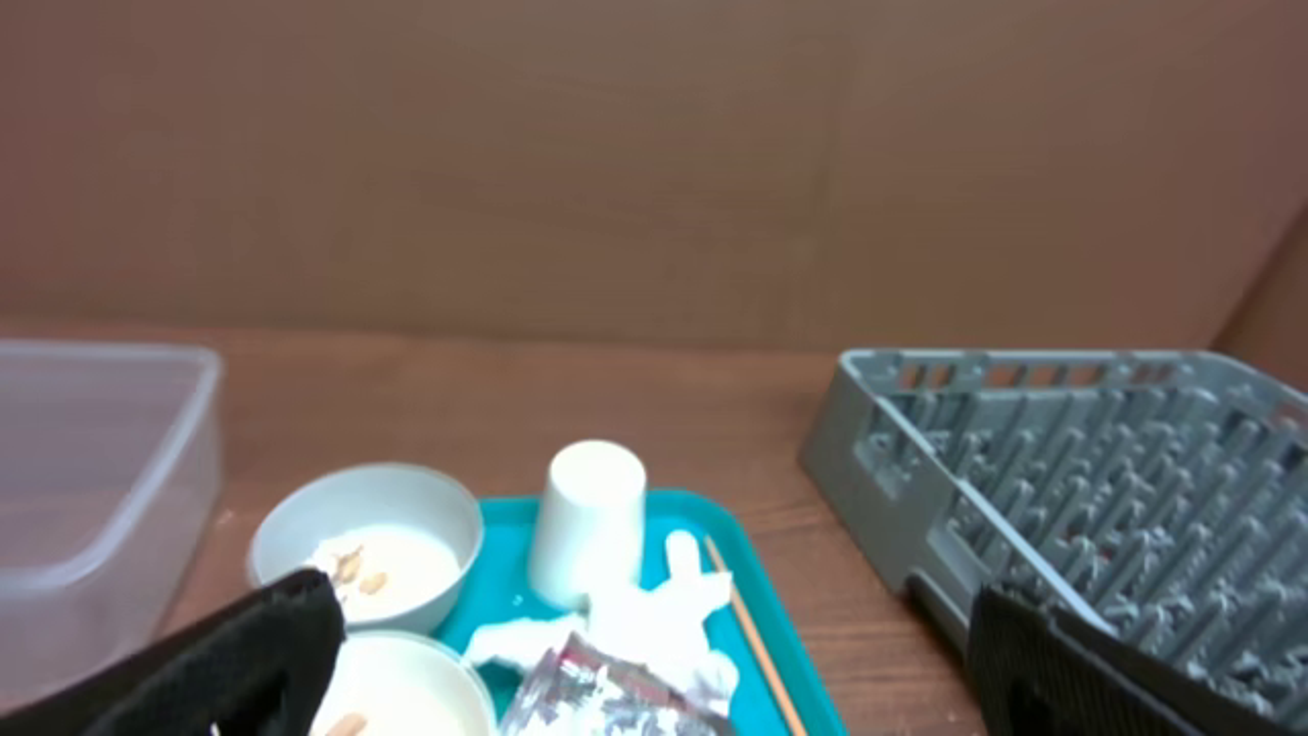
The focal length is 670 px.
Prompt: If you ran np.fliplr on the photo, which side would the small white bowl near x=401, y=681 appear on, right or left?
Response: right

Prompt: If you push the small white bowl near x=401, y=681 toward the centre of the photo, on which side of it are you, left or right?
Response: left

